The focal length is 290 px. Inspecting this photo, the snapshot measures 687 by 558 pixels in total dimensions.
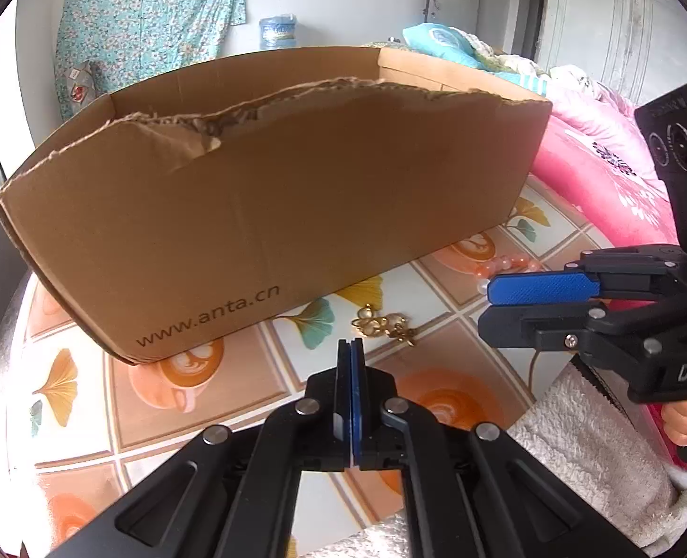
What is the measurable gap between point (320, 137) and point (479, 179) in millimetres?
111

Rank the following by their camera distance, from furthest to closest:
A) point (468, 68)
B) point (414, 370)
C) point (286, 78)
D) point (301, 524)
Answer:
1. point (286, 78)
2. point (468, 68)
3. point (414, 370)
4. point (301, 524)

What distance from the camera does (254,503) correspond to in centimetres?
4.4

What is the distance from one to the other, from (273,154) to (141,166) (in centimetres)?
4.2

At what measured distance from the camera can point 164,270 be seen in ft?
0.31

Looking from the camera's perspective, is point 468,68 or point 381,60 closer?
point 468,68

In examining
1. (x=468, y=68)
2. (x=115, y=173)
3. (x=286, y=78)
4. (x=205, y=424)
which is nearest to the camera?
(x=115, y=173)

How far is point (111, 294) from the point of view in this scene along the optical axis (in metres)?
0.09

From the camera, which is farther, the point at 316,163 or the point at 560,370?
the point at 560,370

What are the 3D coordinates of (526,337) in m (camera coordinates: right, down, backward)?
(0.070, 0.023, -0.094)

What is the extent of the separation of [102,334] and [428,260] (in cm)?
18.8

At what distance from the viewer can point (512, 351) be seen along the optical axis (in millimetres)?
139

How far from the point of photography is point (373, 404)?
0.08 metres

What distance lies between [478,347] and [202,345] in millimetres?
145

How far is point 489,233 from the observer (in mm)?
207

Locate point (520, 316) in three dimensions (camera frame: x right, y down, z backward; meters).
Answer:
(0.068, 0.014, -0.096)

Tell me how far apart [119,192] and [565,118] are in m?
0.82

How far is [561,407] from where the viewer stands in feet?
0.41

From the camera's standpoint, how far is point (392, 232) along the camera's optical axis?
0.15 m

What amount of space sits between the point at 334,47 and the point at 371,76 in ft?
0.20

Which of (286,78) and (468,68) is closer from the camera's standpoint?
(468,68)

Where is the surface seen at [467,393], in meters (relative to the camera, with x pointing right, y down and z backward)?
(0.060, 0.055, -0.123)

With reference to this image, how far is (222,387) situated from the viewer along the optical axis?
12.1 centimetres
